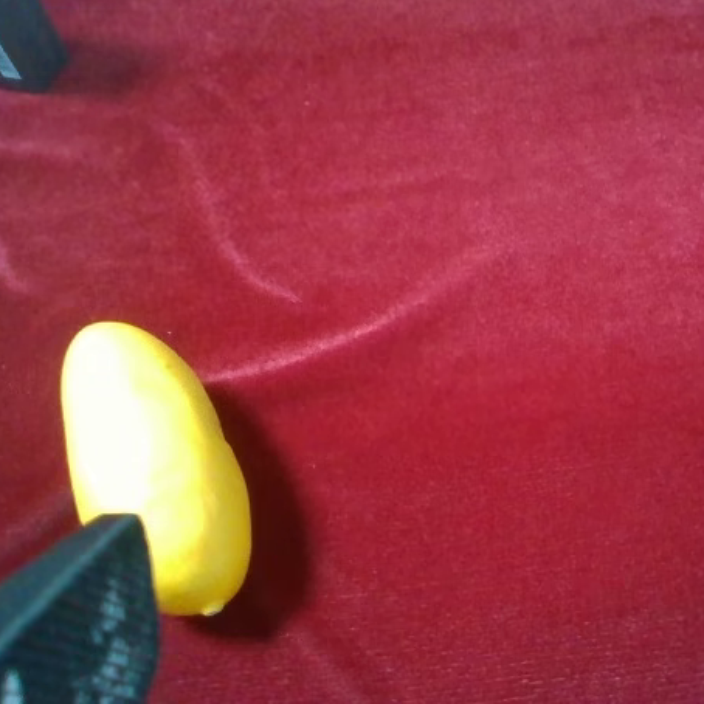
the yellow fruit less than 20 cm from the end effector fingertips
Options: Yes | No
No
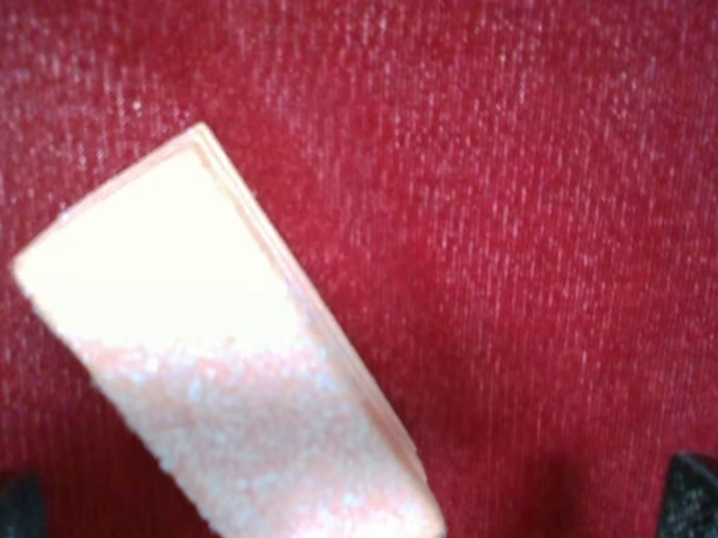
the block less than 3 cm from the end effector fingertips
Options: Yes | No
No
